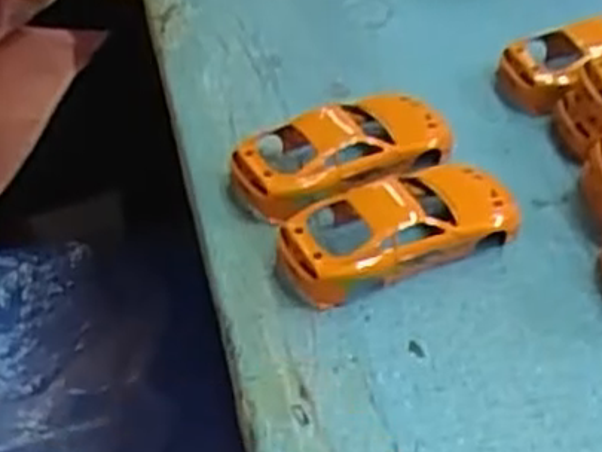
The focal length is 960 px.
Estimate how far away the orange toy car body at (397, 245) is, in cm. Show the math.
Endpoints: (278, 274), (506, 187)
True size ≈ 12.3 cm
Size in the image = sqrt((506 - 278)^2 + (274 - 187)^2) = 244 px
Distance from the camera = focal length * true size / size in the image = 960 * 12.3 / 244 = 48.4 cm
